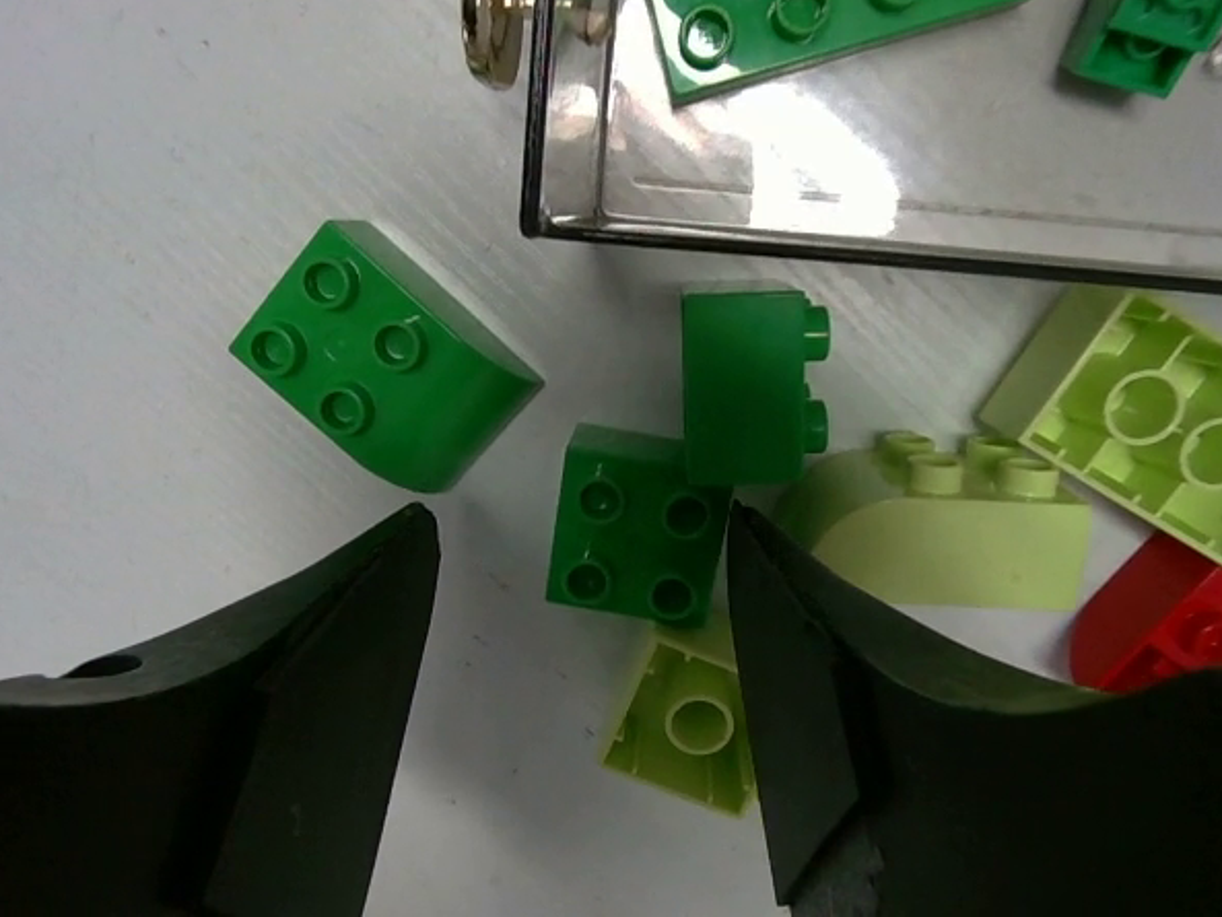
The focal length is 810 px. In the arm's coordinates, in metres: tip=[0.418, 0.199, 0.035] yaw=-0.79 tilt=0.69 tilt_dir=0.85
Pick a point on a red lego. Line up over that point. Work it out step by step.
Red lego: pixel (1173, 639)
Where the gripper would land: (580, 524)
Gap right in the image ≈ 0.112 m
Gap up in the image ≈ -0.021 m
Image right, in the arm's axes = (cos(yaw), sin(yaw)) = (cos(-0.79), sin(-0.79)) = (0.704, -0.710)
Image up, in the arm's axes = (-sin(yaw), cos(yaw)) = (0.710, 0.704)
Move = gap right × image right + gap up × image up = 0.112 × (0.704, -0.710) + (-0.021) × (0.710, 0.704) = (0.064, -0.094) m
Goal = tip + move = (0.418, 0.199) + (0.064, -0.094) = (0.482, 0.105) m
Length of the move = √(0.064² + (-0.094)²) = 0.114 m
Already lined up (within 0.02 m)? 0.114 ≥ 0.02, so no
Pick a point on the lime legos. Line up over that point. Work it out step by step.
Lime legos: pixel (934, 516)
Where the gripper would land: (580, 524)
Gap right in the image ≈ 0.061 m
Gap up in the image ≈ 0.006 m
Image right, in the arm's axes = (cos(yaw), sin(yaw)) = (cos(-0.79), sin(-0.79)) = (0.704, -0.710)
Image up, in the arm's axes = (-sin(yaw), cos(yaw)) = (0.710, 0.704)
Move = gap right × image right + gap up × image up = 0.061 × (0.704, -0.710) + 0.006 × (0.710, 0.704) = (0.047, -0.039) m
Goal = tip + move = (0.418, 0.199) + (0.047, -0.039) = (0.465, 0.160) m
Length of the move = √(0.047² + (-0.039)²) = 0.061 m
Already lined up (within 0.02 m)? 0.061 ≥ 0.02, so no
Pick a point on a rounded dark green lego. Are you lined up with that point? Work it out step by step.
Rounded dark green lego: pixel (384, 351)
Where the gripper would land: (580, 524)
Gap right in the image ≈ -0.035 m
Gap up in the image ≈ 0.032 m
Image right, in the arm's axes = (cos(yaw), sin(yaw)) = (cos(-0.79), sin(-0.79)) = (0.704, -0.710)
Image up, in the arm's axes = (-sin(yaw), cos(yaw)) = (0.710, 0.704)
Move = gap right × image right + gap up × image up = -0.035 × (0.704, -0.710) + 0.032 × (0.710, 0.704) = (-0.002, 0.047) m
Goal = tip + move = (0.418, 0.199) + (-0.002, 0.047) = (0.416, 0.246) m
Length of the move = √((-0.002)² + 0.047²) = 0.047 m
Lined up (within 0.02 m)? 0.047 ≥ 0.02, so no
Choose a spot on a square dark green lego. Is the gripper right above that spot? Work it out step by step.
Square dark green lego: pixel (633, 516)
Where the gripper would land: (580, 524)
Gap right in the image ≈ 0.011 m
Gap up in the image ≈ 0.002 m
Image right, in the arm's axes = (cos(yaw), sin(yaw)) = (cos(-0.79), sin(-0.79)) = (0.704, -0.710)
Image up, in the arm's axes = (-sin(yaw), cos(yaw)) = (0.710, 0.704)
Move = gap right × image right + gap up × image up = 0.011 × (0.704, -0.710) + 0.002 × (0.710, 0.704) = (0.009, -0.006) m
Goal = tip + move = (0.418, 0.199) + (0.009, -0.006) = (0.427, 0.193) m
Length of the move = √(0.009² + (-0.006)²) = 0.011 m
Lined up (within 0.02 m)? 0.011 < 0.02, so yes
